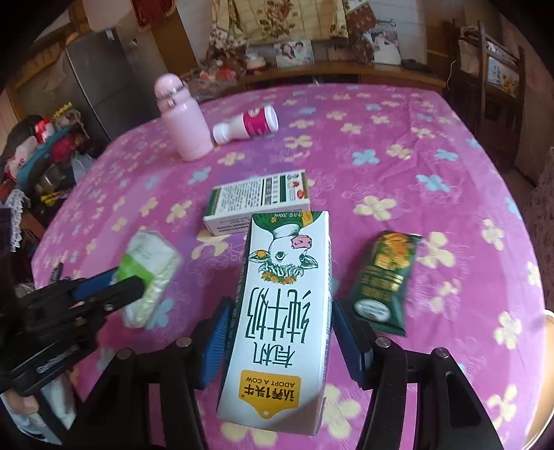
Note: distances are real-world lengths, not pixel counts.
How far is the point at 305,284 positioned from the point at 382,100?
0.49 metres

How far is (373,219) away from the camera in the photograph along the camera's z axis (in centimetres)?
18.7

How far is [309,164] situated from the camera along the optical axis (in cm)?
25.6

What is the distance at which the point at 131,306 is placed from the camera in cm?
13.6

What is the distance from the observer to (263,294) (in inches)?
3.92

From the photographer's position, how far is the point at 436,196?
18.6 cm

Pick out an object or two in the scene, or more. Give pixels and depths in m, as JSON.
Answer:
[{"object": "dark green snack packet", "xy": [384, 280], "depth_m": 0.133}, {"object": "milk carton", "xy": [277, 322], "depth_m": 0.091}]

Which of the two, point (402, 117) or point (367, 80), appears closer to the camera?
point (402, 117)

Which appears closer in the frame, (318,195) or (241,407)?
(241,407)

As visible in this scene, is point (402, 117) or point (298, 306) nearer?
point (298, 306)

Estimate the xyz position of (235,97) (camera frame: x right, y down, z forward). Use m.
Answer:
(-0.150, -0.491, 0.577)

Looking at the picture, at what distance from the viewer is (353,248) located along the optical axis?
0.574 ft

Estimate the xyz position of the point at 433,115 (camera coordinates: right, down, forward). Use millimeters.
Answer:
(326, -274, 302)

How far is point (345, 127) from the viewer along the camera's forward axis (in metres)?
0.30

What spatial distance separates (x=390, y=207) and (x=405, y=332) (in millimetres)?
122

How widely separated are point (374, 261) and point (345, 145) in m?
0.20

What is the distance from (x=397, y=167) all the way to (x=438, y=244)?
11.7cm

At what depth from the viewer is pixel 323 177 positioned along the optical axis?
0.23m
